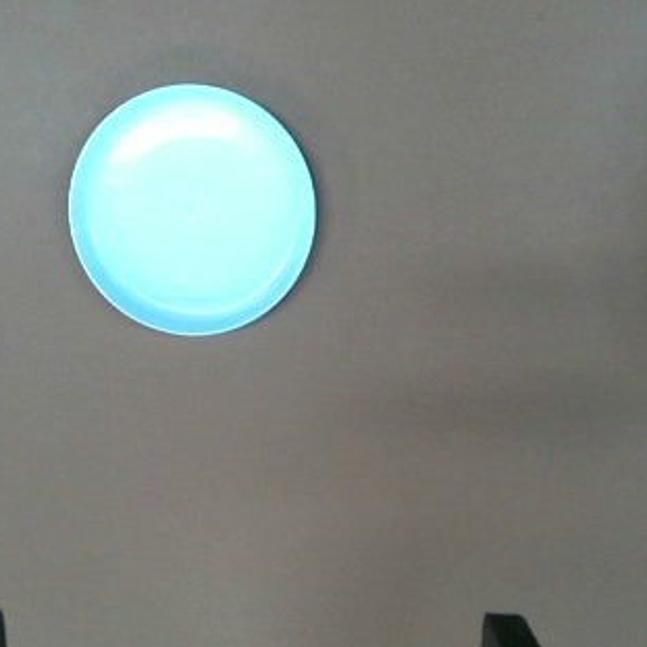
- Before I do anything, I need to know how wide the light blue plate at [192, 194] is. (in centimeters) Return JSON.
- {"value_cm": 18.5}
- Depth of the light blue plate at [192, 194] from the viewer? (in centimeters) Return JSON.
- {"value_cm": 60.9}
